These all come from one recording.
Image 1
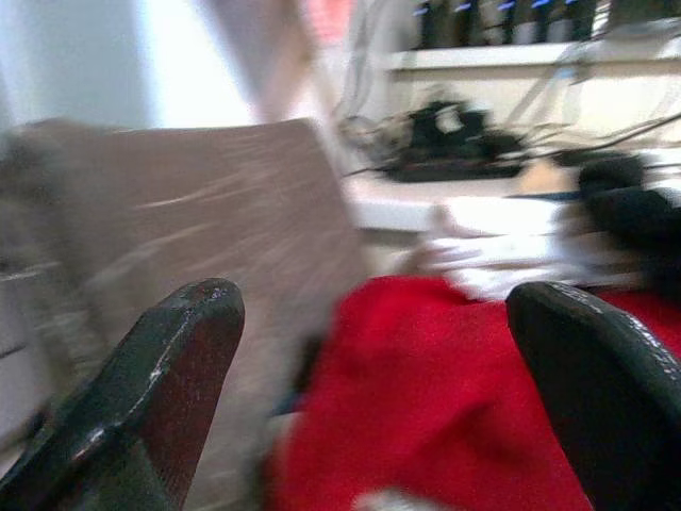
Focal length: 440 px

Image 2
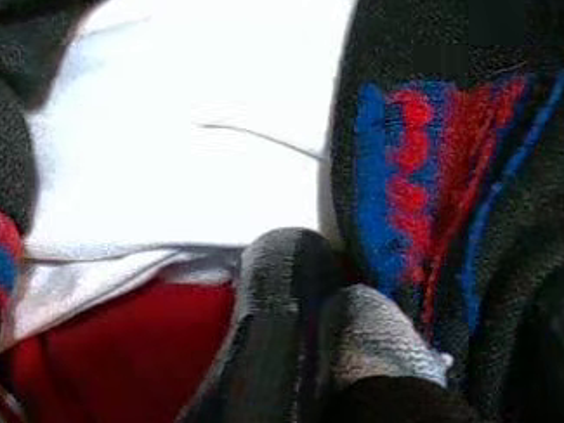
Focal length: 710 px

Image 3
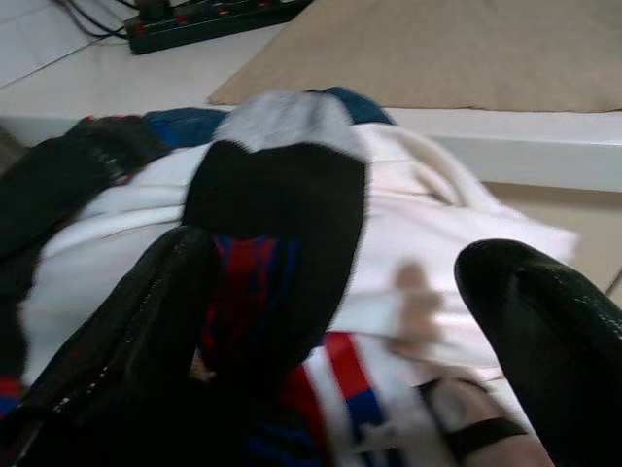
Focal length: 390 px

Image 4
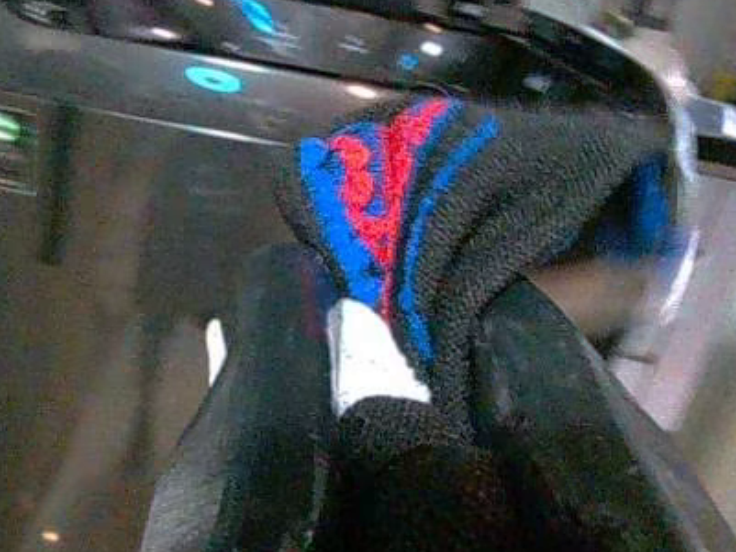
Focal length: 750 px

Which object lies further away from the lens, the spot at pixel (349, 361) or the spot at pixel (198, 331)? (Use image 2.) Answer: the spot at pixel (198, 331)
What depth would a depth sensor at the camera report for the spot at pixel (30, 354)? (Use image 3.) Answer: 137 millimeters
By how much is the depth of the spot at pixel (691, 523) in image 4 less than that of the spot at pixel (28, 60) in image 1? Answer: 296 millimeters
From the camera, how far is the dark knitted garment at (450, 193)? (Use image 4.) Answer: 89 millimeters
